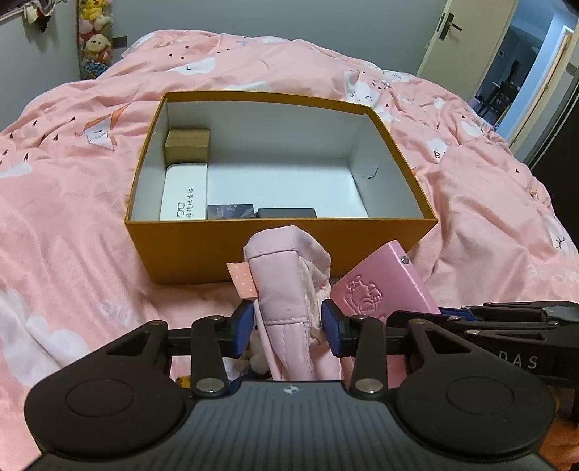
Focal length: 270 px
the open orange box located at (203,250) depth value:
0.228 m
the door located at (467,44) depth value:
1.362 m
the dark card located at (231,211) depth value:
0.315 m
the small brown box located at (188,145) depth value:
0.314 m
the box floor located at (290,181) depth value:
0.393 m
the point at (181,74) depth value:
0.465 m
